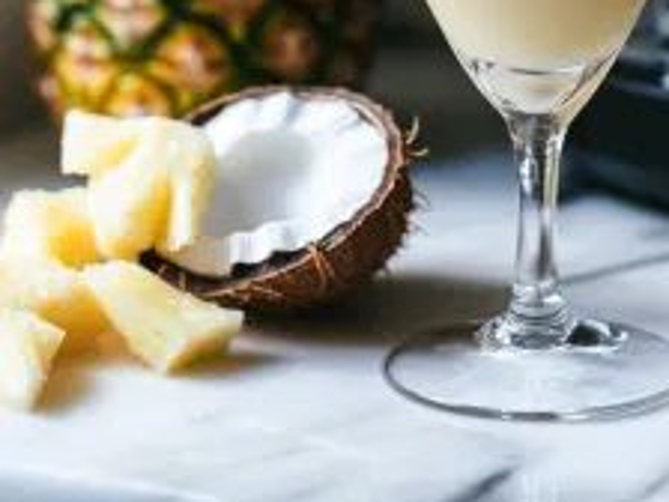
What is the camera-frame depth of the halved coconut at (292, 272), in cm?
98.7
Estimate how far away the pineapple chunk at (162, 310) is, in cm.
95.0
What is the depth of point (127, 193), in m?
0.97
